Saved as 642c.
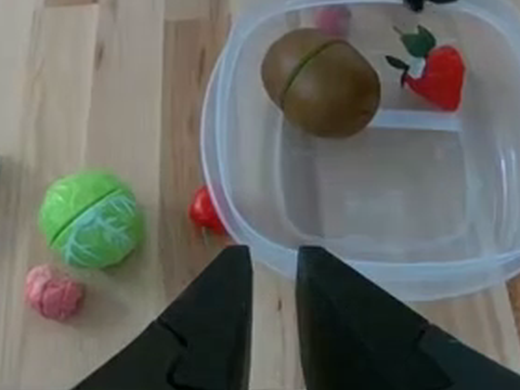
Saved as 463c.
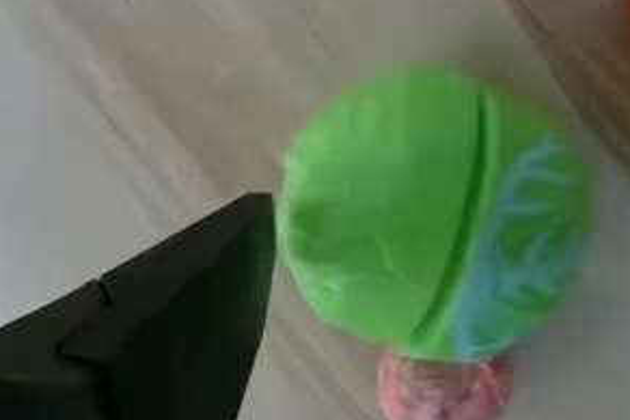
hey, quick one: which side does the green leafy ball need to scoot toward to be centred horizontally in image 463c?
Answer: left
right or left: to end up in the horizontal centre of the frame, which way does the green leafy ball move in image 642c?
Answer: right
